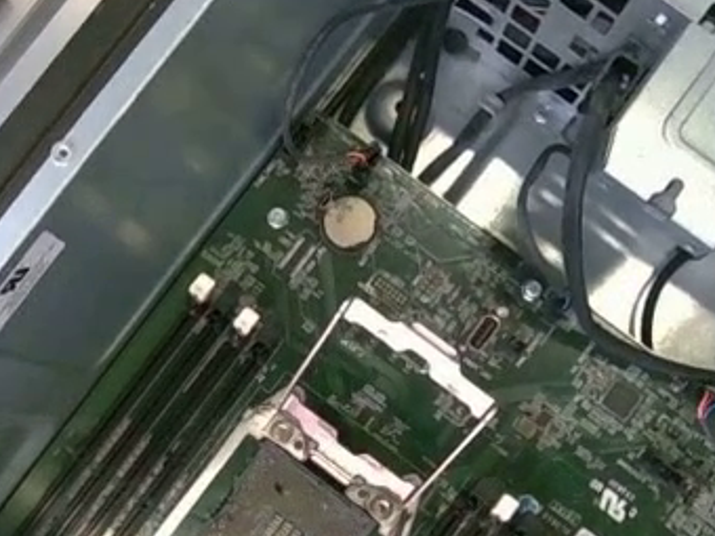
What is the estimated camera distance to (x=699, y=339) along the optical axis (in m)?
0.335

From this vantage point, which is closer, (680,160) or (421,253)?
(680,160)

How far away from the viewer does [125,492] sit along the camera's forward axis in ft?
0.984

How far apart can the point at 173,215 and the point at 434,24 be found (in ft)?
0.450

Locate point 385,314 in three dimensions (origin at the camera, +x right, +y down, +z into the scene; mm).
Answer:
(11, 18, 318)

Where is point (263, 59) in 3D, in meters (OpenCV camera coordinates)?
(-0.028, -0.061, 0.256)

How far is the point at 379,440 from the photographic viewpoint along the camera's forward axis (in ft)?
1.018

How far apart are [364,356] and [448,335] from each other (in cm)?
3.3

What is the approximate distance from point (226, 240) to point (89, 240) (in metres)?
0.098

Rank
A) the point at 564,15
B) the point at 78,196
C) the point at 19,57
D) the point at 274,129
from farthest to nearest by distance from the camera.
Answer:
1. the point at 19,57
2. the point at 274,129
3. the point at 564,15
4. the point at 78,196

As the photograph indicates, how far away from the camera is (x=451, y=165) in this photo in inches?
13.67

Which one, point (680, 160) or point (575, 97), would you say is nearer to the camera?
point (680, 160)

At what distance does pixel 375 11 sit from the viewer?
1.021ft

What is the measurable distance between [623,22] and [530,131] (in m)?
0.074

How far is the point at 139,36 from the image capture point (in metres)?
0.179

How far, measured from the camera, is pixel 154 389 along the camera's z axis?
1.014 feet

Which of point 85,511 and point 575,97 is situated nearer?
point 85,511

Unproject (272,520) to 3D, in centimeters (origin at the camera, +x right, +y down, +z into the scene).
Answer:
(-3.1, 9.3, 30.0)

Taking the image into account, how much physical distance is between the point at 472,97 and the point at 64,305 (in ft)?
0.629

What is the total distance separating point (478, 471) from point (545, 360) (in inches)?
1.95

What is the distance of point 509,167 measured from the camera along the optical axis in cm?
34.7

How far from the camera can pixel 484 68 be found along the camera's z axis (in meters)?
0.358

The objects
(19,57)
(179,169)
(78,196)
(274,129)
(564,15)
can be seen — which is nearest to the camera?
(78,196)
